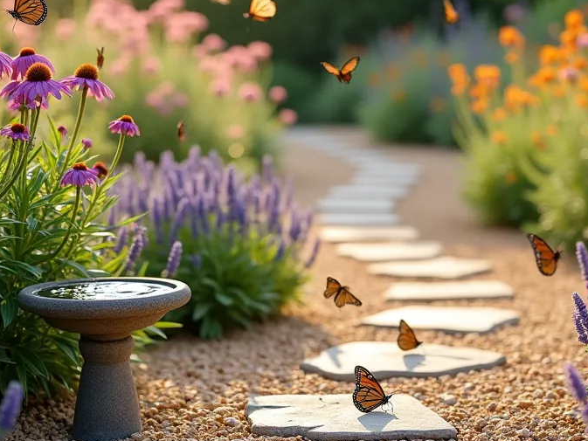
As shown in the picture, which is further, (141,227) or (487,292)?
(487,292)

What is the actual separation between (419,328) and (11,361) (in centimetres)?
215

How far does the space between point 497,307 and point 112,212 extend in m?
2.10

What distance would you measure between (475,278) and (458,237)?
51.2 inches

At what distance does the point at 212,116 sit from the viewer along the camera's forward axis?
9.01 meters

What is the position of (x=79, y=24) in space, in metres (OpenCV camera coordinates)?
(-2.24, -2.05, 9.96)

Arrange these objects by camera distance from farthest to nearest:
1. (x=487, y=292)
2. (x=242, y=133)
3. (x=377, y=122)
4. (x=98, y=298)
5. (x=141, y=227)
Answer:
(x=377, y=122), (x=242, y=133), (x=487, y=292), (x=141, y=227), (x=98, y=298)

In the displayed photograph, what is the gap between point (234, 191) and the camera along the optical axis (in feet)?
15.8

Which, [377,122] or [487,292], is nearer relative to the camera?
[487,292]

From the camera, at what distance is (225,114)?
948 centimetres

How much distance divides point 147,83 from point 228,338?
4.87m

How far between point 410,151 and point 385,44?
160 inches

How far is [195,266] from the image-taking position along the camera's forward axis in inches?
176

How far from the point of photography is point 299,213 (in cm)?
531

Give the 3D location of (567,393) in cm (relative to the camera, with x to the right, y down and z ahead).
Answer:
(104, 66, 363)

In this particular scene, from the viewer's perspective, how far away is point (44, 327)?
3290 millimetres

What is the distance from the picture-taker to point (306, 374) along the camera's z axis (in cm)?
399

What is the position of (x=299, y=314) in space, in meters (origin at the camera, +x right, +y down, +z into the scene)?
(0.03, 0.50, 5.03)

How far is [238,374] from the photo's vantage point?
13.0 ft

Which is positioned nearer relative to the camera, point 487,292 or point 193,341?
point 193,341

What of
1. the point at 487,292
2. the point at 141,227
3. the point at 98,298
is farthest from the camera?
the point at 487,292

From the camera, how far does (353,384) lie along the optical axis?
382 centimetres

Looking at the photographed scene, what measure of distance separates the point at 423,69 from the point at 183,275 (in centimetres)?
893
